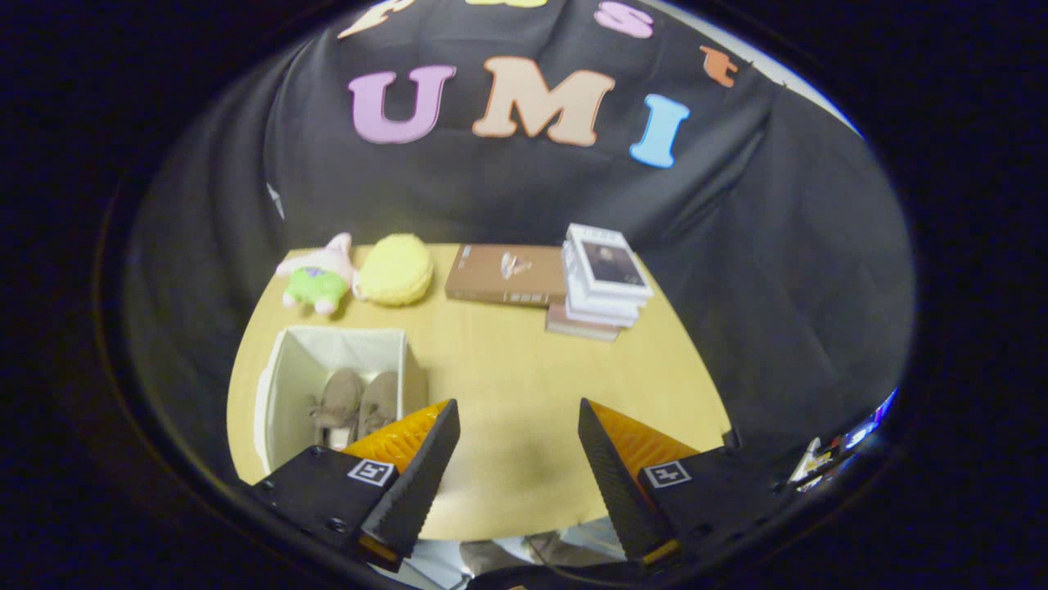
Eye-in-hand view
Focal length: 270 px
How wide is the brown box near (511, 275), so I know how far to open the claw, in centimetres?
About 25.8 cm
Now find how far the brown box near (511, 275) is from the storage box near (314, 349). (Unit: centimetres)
About 43.0 cm
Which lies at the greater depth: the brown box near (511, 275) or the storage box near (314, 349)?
The brown box
